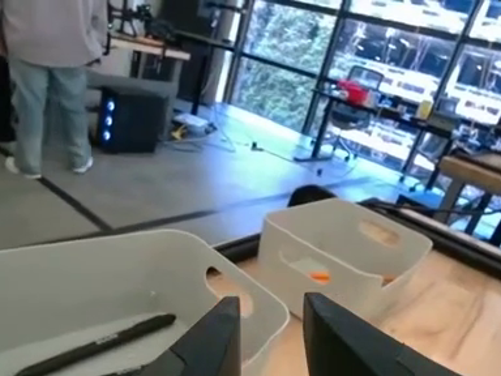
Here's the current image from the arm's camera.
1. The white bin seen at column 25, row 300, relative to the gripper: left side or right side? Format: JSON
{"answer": "left"}
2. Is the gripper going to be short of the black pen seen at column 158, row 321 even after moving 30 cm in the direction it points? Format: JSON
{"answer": false}
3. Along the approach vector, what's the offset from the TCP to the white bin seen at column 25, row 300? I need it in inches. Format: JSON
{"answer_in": 6.5}
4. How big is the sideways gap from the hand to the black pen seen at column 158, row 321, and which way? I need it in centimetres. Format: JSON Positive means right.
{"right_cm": -7.3}
